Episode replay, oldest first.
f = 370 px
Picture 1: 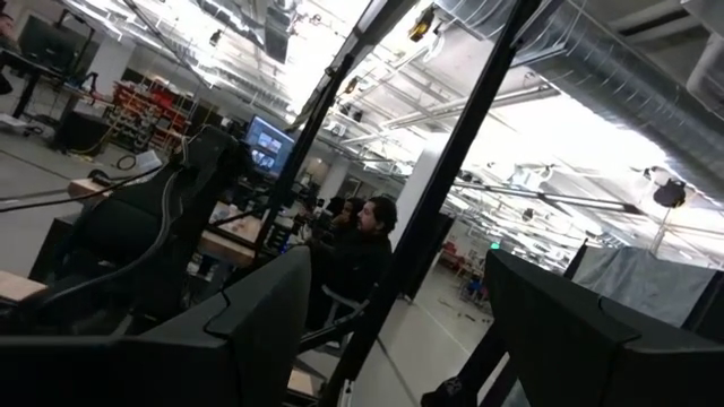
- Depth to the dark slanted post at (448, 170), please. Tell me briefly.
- The depth is 0.69 metres.
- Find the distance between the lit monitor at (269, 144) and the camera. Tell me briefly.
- Approximately 3.05 metres.
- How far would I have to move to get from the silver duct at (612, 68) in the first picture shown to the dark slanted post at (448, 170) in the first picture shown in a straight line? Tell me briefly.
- Around 2.43 metres, point to point.
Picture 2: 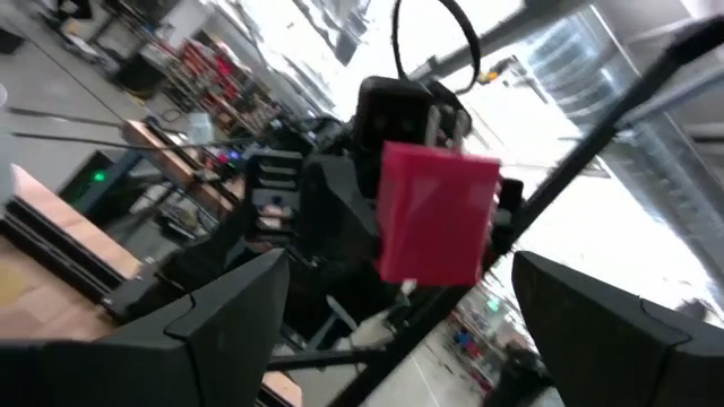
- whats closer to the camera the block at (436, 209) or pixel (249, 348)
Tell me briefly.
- It looks like pixel (249, 348) is nearer.
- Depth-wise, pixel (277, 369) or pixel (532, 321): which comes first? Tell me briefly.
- Looks like pixel (532, 321).
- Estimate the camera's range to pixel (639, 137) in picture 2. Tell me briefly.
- Approximately 2.26 metres.
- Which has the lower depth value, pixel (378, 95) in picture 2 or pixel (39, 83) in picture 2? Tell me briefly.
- Pixel (378, 95) in picture 2 is closer to the camera.
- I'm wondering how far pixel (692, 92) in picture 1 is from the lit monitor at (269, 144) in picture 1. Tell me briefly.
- 2.86 metres or so.
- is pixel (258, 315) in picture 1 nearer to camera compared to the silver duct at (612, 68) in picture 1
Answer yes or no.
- yes
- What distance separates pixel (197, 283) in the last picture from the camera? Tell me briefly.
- Around 0.57 metres.
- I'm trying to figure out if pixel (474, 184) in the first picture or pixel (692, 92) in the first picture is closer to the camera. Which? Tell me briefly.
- Pixel (692, 92) in the first picture is nearer.
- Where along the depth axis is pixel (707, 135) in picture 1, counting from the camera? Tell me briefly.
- Maybe 2.72 metres.
